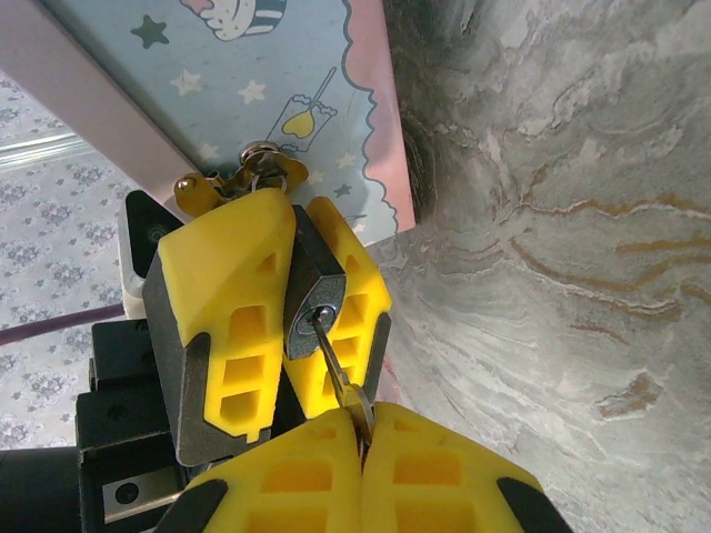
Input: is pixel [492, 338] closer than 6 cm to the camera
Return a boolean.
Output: False
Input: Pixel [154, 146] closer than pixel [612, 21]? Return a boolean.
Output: False
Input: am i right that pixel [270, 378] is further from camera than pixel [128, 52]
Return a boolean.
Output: True
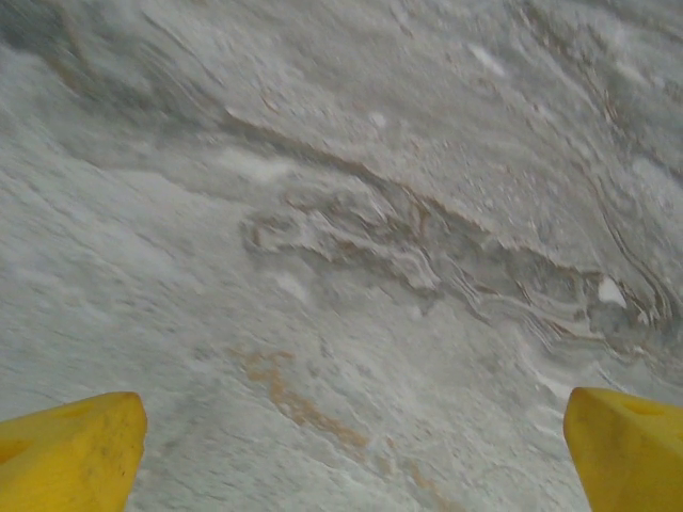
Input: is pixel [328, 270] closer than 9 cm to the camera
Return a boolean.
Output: False
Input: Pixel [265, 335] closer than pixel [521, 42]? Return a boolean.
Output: True
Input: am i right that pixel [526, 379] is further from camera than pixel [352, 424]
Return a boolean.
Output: True
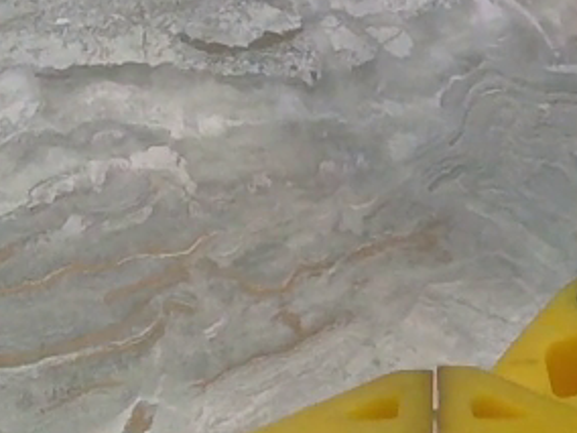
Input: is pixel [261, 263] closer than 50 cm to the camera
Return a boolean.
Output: True
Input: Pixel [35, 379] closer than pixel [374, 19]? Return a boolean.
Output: True
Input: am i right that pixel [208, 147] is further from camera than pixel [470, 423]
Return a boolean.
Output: True
